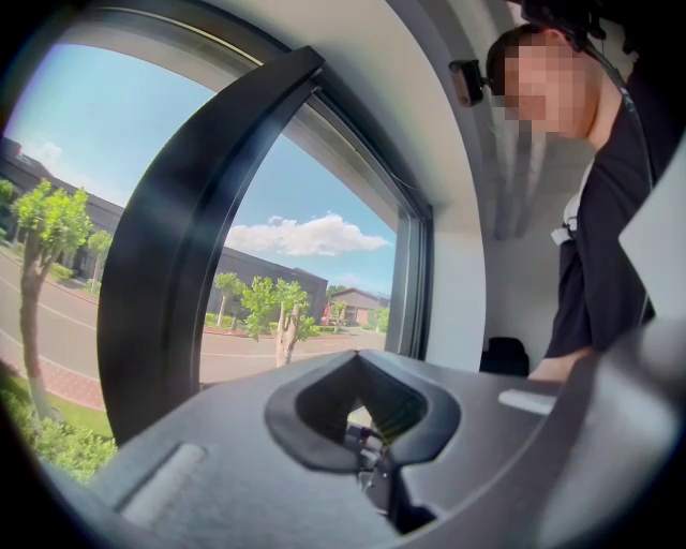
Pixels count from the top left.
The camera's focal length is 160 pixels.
The extra depth of the surface at <445, 329> over the surface at <311, 206> is 163 mm.
The camera is separated from the surface at <270, 130> by 224 mm.
The estimated distance from the surface at <445, 329> to the surface at <270, 130> is 874 mm.
Subtracting the depth of the surface at <312, 223> from that of the surface at <459, 294> gives 162 mm.
The surface at <243, 233> and the surface at <312, 223> are 206 mm apart.
The surface at <243, 233> has a depth from the camera of 327 mm.
The depth at the surface at <409, 342> is 665 mm.
